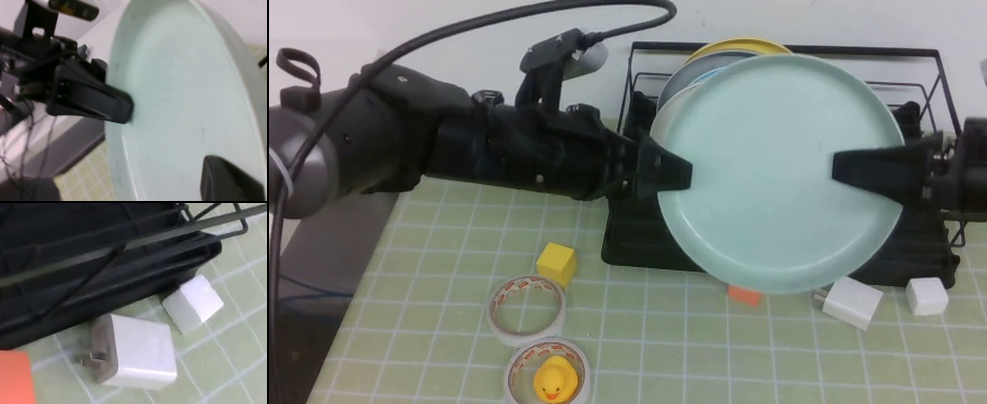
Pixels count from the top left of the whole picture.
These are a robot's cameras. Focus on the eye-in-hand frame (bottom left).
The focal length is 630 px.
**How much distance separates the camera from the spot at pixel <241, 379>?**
0.526 meters

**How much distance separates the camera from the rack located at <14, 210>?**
0.450 meters

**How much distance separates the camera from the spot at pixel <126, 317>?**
0.453 meters

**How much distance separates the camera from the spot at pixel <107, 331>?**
0.439 meters

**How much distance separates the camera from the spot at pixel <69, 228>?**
0.466 meters

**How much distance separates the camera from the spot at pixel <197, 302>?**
0.494 meters

